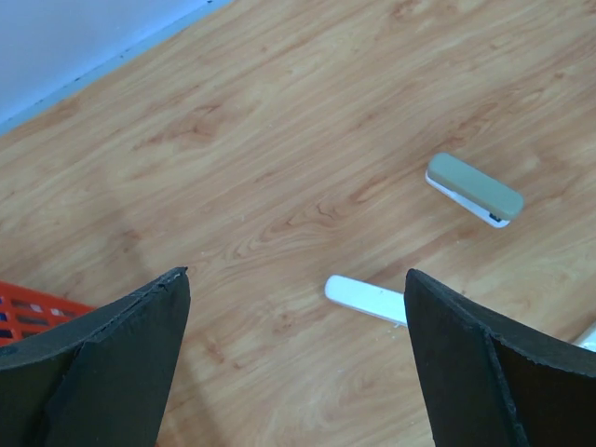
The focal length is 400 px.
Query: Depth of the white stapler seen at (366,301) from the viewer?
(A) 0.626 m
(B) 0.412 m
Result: (B) 0.412 m
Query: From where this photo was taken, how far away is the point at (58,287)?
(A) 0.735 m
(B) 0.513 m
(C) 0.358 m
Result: (B) 0.513 m
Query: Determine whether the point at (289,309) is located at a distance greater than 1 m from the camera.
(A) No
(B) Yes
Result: (A) No
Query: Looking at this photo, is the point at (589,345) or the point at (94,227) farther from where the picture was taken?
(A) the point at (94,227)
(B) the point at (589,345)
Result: (A) the point at (94,227)
